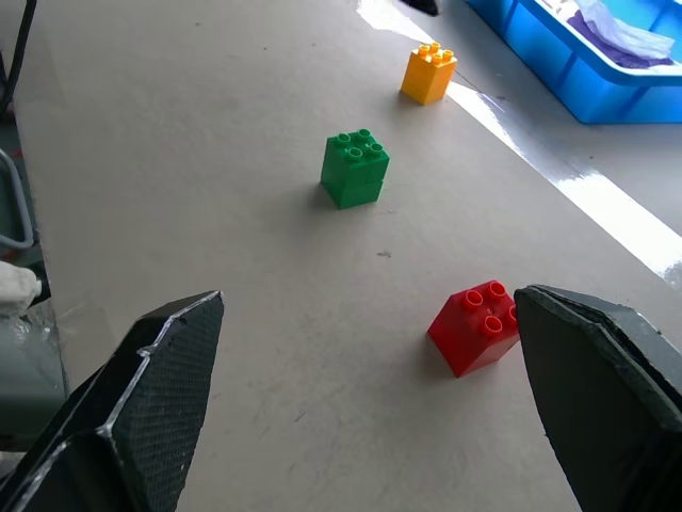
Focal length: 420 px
Relative to the camera, the yellow cube sits at a depth of 13.6 inches.
A grasp on the yellow cube requires a jaw opening of about 1.6 inches.
